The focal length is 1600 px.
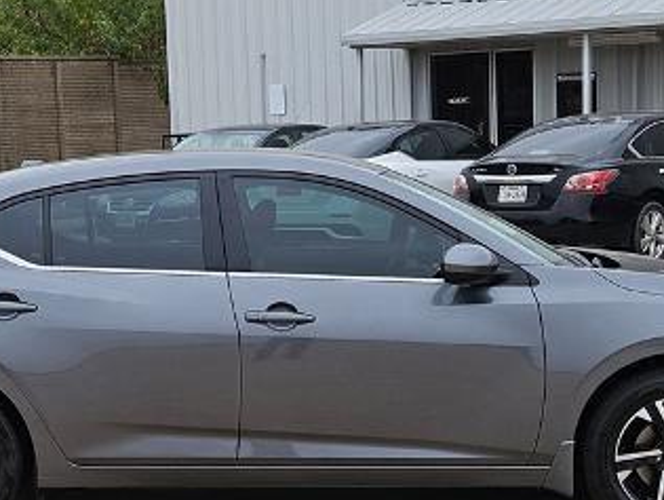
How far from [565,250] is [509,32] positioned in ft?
55.4

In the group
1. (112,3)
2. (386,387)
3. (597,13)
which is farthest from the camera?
(112,3)

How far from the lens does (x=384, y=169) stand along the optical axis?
6675mm

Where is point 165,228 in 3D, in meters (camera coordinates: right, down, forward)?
(-0.66, -0.08, 6.31)

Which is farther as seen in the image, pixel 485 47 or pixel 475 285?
pixel 485 47

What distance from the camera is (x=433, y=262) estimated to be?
20.5ft

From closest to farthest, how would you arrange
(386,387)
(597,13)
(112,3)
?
(386,387), (597,13), (112,3)

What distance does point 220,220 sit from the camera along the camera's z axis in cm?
629

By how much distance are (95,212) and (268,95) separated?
2247 centimetres

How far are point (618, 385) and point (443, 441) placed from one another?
707 millimetres

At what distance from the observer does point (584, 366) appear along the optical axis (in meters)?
6.08

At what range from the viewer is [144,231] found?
6.32 meters

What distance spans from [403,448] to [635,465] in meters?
0.88

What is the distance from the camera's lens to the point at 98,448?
614 centimetres

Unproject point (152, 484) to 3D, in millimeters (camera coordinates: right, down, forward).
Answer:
(-700, 913, 6209)

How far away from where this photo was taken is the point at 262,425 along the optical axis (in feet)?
20.1

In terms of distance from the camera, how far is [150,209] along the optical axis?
6.34 m

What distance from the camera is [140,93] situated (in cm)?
3542

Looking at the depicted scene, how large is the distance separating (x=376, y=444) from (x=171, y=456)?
0.79 m

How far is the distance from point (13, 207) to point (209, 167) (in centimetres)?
80

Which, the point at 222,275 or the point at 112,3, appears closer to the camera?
the point at 222,275

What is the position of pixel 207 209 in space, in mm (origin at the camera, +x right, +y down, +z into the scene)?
(-489, -157, 6298)

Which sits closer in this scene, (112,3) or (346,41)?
(346,41)
